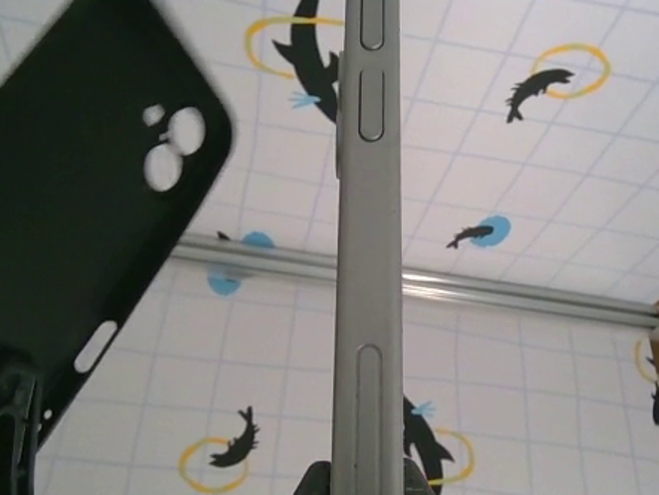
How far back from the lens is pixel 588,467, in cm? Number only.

76.6

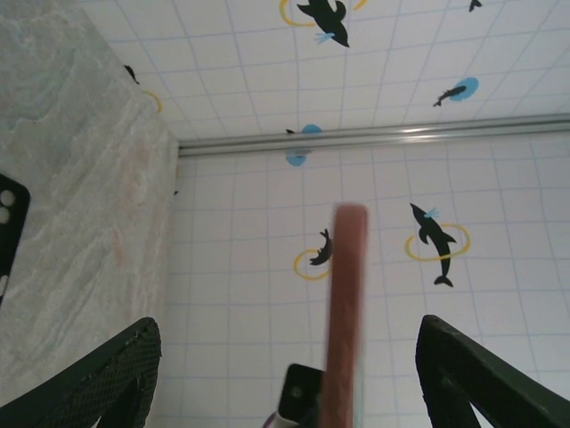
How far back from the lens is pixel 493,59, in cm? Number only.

61.1

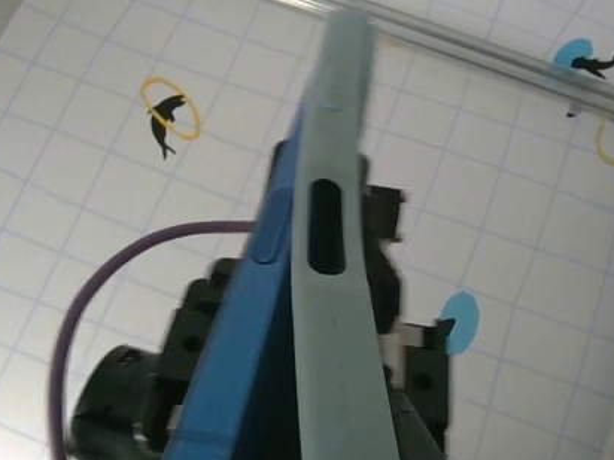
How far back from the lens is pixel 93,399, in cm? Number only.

26.6

